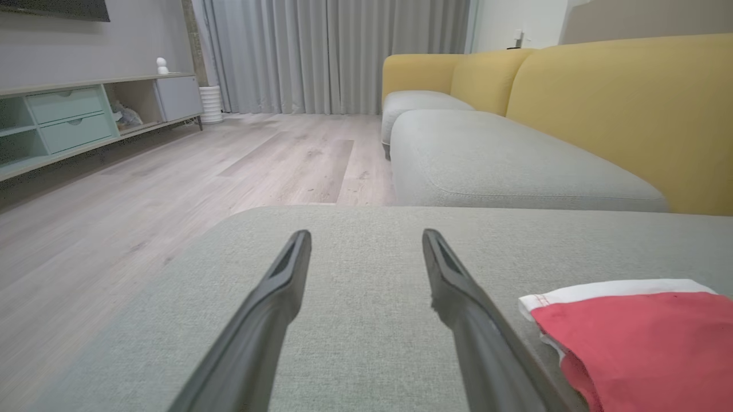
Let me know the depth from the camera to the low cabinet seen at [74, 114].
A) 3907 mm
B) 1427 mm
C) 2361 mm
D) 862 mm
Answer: B)
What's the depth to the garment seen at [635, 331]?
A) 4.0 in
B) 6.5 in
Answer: B)
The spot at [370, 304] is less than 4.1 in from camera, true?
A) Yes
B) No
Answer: B)
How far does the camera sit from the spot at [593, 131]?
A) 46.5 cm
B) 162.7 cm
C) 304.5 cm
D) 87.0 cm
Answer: D)
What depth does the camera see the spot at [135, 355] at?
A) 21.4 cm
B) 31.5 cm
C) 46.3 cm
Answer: A)
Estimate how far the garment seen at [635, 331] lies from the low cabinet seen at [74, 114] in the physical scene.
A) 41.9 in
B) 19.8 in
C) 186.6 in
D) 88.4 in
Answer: D)
